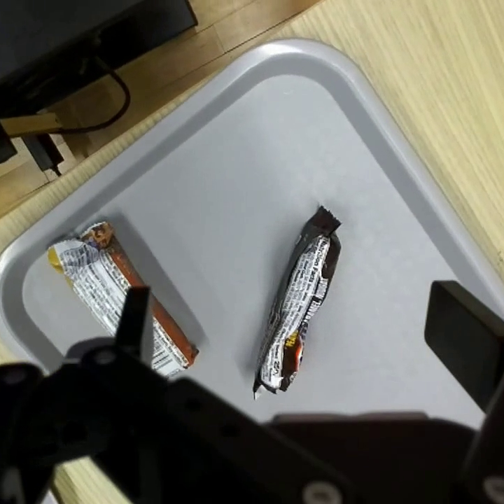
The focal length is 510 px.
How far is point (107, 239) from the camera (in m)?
0.344
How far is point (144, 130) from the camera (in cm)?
34.3
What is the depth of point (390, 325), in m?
0.371
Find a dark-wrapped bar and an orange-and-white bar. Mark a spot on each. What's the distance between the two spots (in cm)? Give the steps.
Dark-wrapped bar: at (299, 302), depth ≈ 34.4 cm
Orange-and-white bar: at (106, 280), depth ≈ 34.1 cm
Gap across the image ≈ 13.0 cm
Depth gap = 34.4 - 34.1 = 0.3 cm
Total distance = √(gap across the image² + depth gap²) = √(13.0² + 0.3²) = 13.0 cm
